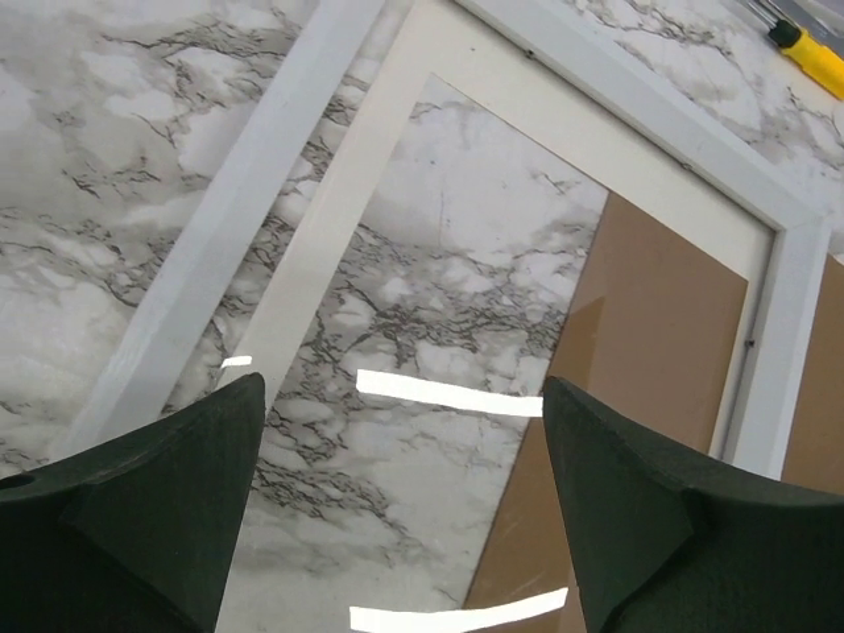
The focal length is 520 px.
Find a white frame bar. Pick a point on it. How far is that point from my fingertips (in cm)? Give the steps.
Where the fingertips would meet: at (402, 388), depth ≈ 14.9 cm
White frame bar: at (136, 383), depth ≈ 21.4 cm
Ahead = object depth - fingertip depth = 21.4 - 14.9 = 6.5 cm
Right of the fingertips ≈ -11.4 cm
Down from the fingertips ≈ 0.6 cm
Straight-line distance = √(ahead² + right² + down²) = √(6.5² + (-11.4)² + 0.6²) = 13.1 cm
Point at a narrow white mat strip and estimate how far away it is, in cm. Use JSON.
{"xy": [376, 383], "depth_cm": 25.1}
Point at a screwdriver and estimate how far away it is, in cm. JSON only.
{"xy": [819, 62], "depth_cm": 39.5}
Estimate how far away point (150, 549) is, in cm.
8.8
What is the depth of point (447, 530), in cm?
25.5
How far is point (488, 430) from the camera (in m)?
0.270
